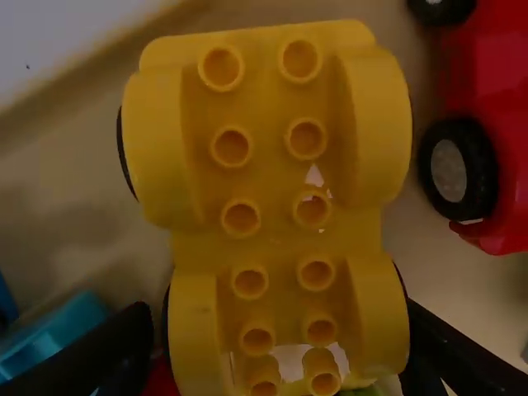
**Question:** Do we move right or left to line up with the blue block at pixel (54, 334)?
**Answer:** Confirmed: left.

